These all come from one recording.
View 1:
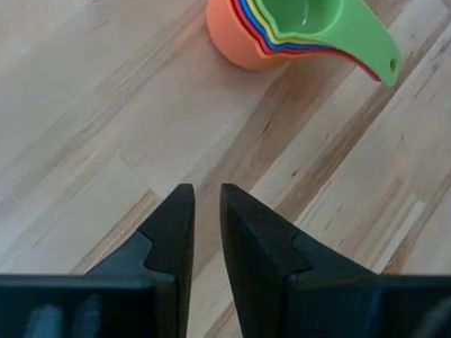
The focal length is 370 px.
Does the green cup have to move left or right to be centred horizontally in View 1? left
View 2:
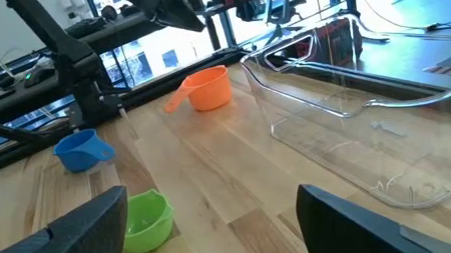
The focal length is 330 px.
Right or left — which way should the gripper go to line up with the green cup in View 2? left
